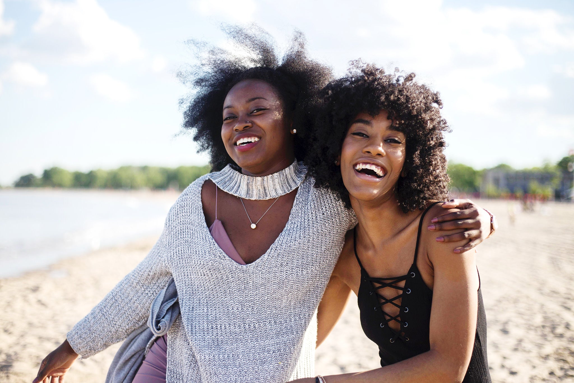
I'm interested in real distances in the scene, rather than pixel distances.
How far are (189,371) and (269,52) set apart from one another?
2304mm

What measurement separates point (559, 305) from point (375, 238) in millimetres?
6595

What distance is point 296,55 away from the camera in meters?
3.05

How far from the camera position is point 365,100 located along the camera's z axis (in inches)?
85.2

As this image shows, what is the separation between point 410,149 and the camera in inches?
87.4

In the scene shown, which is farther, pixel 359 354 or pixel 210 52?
pixel 359 354

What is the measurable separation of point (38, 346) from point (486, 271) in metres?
9.61

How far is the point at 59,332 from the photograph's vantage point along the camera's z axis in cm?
621

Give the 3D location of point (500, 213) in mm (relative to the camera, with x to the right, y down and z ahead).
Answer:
(17953, 1858, 33469)

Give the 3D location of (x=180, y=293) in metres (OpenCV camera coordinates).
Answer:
(-0.69, 0.66, 2.56)

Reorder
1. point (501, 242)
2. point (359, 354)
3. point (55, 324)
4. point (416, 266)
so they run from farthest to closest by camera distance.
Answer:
point (501, 242) → point (55, 324) → point (359, 354) → point (416, 266)

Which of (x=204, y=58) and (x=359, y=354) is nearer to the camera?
(x=204, y=58)

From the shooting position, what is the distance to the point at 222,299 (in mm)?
2391

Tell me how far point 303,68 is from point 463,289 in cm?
195

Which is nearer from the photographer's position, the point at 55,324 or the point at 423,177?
the point at 423,177

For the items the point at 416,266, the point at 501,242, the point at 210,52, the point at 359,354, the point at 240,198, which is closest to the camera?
the point at 416,266

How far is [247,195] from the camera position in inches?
105

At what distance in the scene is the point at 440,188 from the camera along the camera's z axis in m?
2.28

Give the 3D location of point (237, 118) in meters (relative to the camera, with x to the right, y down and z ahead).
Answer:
(-0.33, -0.48, 2.65)

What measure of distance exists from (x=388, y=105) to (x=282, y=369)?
5.20ft

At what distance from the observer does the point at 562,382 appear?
13.7ft

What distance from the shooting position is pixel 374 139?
2.12 meters

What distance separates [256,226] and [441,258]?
3.71ft
